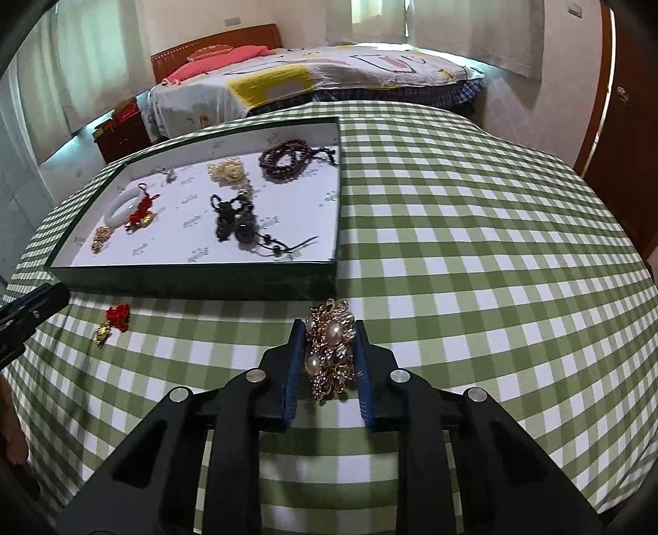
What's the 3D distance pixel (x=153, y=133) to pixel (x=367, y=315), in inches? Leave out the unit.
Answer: 100.0
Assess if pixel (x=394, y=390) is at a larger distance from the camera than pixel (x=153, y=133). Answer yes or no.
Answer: No.
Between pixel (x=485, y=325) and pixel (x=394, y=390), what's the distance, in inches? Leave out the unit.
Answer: 3.6
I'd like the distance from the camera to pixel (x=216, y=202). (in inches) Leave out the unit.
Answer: 8.6
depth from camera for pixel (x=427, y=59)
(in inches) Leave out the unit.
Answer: 36.3
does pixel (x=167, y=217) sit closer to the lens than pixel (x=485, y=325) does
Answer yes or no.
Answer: No.
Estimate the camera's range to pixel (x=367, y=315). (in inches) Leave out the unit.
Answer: 5.5
